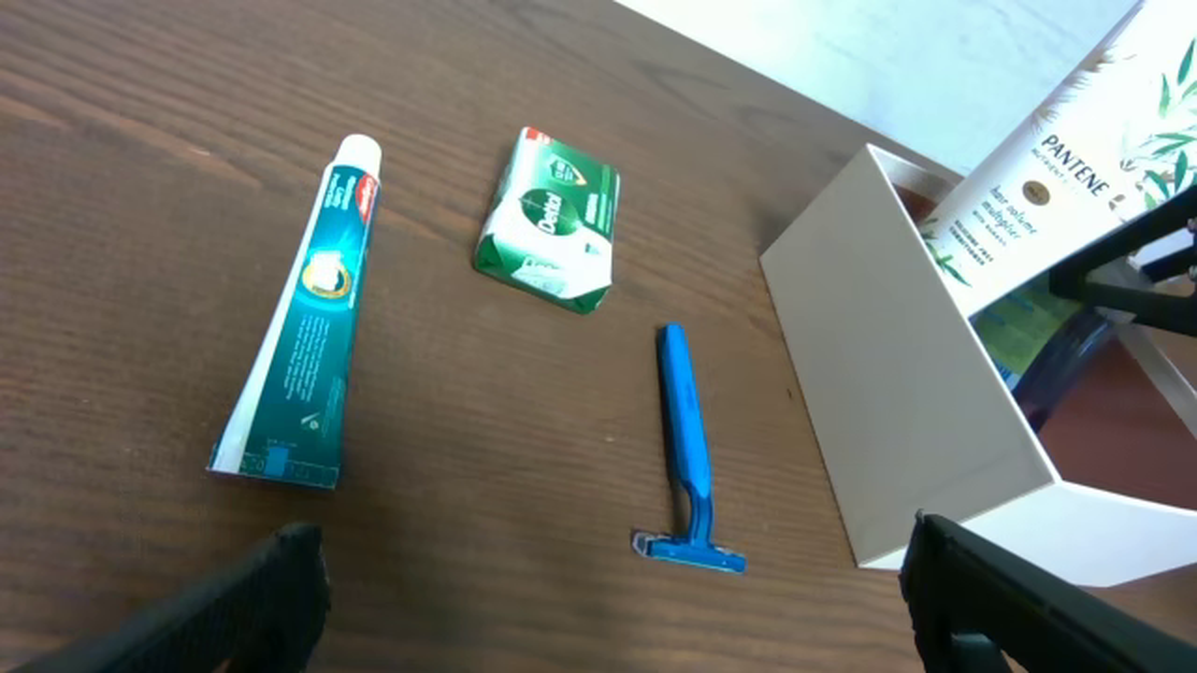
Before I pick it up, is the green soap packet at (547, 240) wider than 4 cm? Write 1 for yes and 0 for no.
1
